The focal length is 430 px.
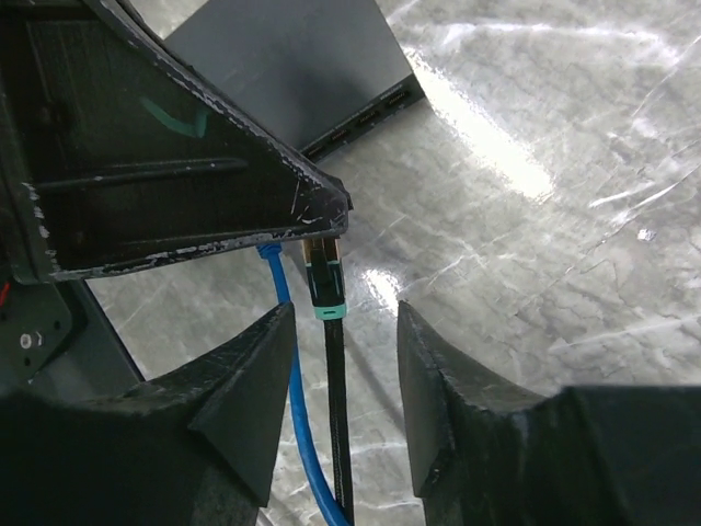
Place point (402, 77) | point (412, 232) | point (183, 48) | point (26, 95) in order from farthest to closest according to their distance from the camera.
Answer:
1. point (183, 48)
2. point (412, 232)
3. point (402, 77)
4. point (26, 95)

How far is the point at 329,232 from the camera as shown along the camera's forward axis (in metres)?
0.137

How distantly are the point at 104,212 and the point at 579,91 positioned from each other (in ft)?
0.604

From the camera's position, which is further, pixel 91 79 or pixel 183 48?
pixel 183 48

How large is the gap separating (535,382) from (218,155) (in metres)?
0.156

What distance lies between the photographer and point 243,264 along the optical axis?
0.791 feet

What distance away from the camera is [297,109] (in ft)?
0.663

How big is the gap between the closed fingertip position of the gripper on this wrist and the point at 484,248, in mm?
80

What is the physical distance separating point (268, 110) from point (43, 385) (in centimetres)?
25.3

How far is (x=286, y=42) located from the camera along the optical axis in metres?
0.205

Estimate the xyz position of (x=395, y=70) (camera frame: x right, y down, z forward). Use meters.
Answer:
(0.016, -0.082, 0.185)

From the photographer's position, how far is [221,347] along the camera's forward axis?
10.2 cm

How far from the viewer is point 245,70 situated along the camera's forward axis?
0.698ft

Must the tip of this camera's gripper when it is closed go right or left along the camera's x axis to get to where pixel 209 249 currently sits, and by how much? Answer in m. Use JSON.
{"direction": "left", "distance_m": 0.037}

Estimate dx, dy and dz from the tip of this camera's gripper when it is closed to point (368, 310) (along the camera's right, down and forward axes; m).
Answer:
(0.010, 0.006, 0.065)

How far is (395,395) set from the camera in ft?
0.684

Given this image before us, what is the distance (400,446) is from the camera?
20.7 cm

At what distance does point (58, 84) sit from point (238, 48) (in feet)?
0.426

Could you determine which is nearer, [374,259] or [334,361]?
[334,361]

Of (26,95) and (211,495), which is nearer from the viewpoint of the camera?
(211,495)

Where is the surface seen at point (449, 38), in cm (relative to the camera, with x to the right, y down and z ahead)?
(4.3, -10.4, 20.1)

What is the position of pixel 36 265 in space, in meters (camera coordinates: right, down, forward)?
(-0.077, 0.001, 0.102)

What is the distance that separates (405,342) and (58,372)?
0.288 meters

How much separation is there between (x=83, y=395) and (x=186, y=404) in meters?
0.276

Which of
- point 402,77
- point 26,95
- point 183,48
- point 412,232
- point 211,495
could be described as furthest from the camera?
point 183,48

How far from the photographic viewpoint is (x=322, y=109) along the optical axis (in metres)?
0.197

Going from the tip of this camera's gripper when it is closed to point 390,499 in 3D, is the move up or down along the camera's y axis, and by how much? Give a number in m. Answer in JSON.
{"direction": "down", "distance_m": 0.098}
